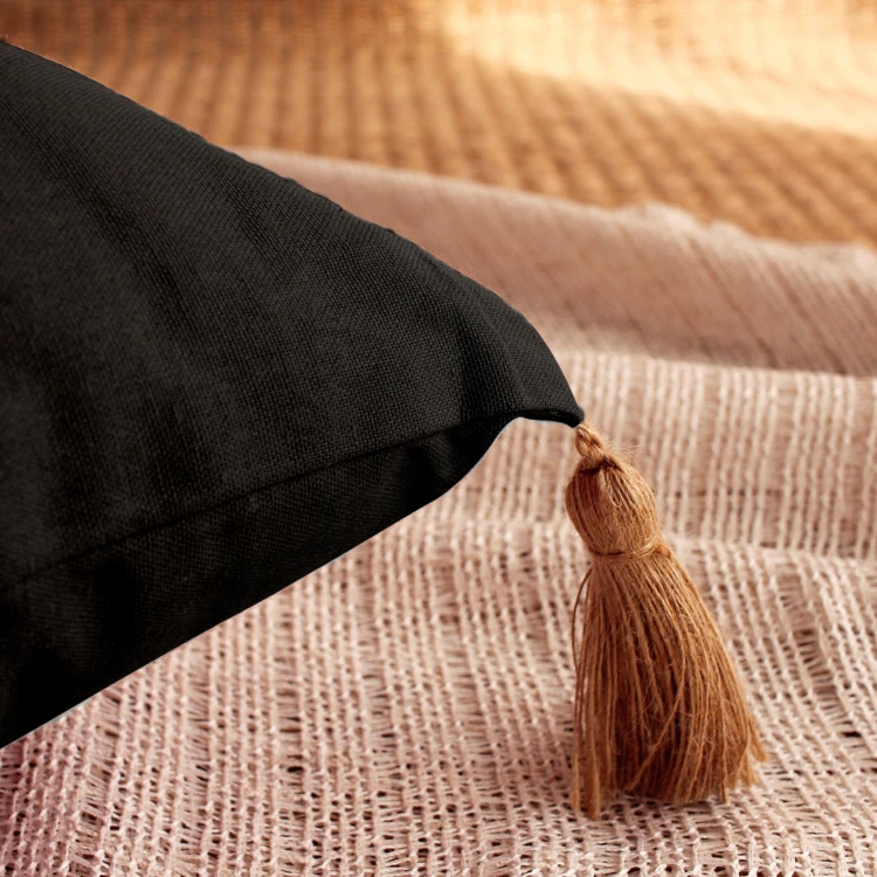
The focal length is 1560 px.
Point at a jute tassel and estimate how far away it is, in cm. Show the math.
Location: (647, 654)
Edge pixels: (587, 426), (682, 801)
Apparent span = sqrt((682 - 587)^2 + (801 - 426)^2) = 387 px
True span ≈ 9.0 cm
Depth = focal length * true span / apparent span = 1560 * 9.0 / 387 = 36.3 cm
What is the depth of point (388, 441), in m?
0.317
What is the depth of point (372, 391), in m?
0.316
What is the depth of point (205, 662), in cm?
42.6
